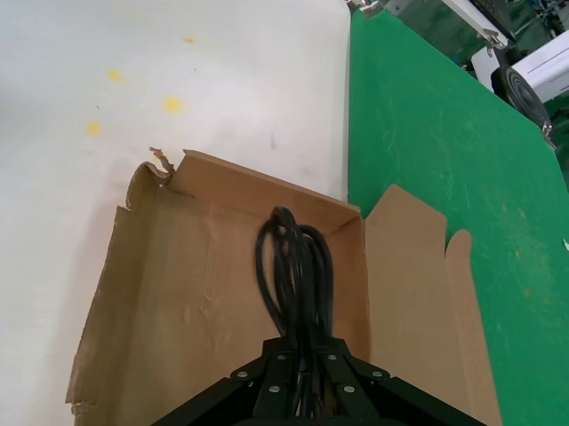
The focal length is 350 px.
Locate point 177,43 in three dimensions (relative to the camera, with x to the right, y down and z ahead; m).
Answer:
(-0.113, -0.179, 0.359)

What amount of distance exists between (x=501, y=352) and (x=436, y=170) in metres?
0.253

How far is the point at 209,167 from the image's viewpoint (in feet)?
0.883

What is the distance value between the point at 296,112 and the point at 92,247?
27.0 cm

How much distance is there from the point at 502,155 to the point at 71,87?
680mm

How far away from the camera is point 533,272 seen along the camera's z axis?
21.25 inches

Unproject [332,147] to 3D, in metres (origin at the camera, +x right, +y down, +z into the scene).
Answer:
(0.058, -0.083, 0.431)

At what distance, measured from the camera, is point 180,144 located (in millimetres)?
321

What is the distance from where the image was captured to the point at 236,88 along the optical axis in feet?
1.251

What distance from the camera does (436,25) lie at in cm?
100.2

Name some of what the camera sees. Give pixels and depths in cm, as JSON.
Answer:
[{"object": "box floor", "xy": [200, 301], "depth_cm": 27.6}]

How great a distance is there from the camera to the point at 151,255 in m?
0.269

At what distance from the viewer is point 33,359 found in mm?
213

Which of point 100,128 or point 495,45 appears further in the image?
point 495,45

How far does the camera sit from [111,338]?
8.74 inches

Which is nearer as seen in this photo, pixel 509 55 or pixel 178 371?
pixel 178 371

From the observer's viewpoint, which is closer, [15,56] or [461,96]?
[15,56]

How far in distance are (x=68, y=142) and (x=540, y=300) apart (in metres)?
0.633
